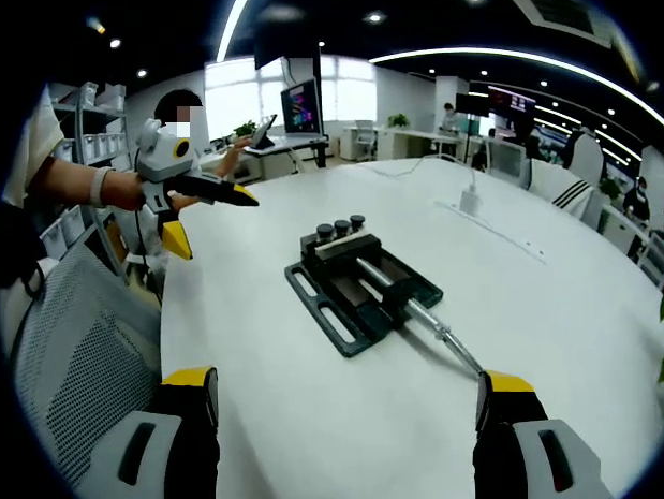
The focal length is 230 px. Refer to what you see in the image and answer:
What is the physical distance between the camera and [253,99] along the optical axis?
3298 mm

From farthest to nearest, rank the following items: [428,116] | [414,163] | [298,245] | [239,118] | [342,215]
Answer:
[428,116] → [239,118] → [414,163] → [342,215] → [298,245]

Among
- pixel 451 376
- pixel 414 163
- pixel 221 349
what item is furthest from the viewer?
pixel 414 163

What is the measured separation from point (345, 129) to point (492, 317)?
4444 millimetres

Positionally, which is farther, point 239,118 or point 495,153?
point 239,118

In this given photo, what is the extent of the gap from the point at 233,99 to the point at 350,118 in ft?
7.689

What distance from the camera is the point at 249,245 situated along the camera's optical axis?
1.193 feet

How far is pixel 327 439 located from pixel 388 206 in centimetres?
43.5

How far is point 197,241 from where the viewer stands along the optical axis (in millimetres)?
391

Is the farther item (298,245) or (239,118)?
(239,118)

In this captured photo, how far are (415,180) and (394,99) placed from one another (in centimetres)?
491.2

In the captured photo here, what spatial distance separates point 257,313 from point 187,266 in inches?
7.33

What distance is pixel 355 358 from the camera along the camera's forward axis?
0.603 feet

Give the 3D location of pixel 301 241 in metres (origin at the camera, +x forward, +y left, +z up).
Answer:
(0.278, 0.037, 0.009)

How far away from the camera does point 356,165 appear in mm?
832

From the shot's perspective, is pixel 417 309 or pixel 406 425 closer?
pixel 406 425

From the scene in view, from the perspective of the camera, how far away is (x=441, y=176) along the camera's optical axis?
2.364ft

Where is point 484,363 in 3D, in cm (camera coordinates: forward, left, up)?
(15.9, -14.3, -10.5)

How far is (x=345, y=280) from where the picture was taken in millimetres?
238

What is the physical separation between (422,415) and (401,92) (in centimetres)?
573.0

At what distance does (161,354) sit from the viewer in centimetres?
18.1

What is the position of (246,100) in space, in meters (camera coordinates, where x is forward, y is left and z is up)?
(3.250, 1.564, 2.709)

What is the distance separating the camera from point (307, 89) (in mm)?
712
